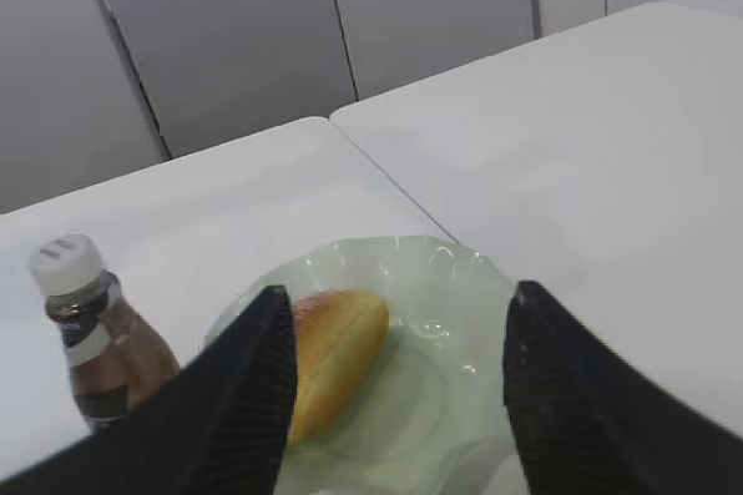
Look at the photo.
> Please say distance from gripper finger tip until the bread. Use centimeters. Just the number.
28.6
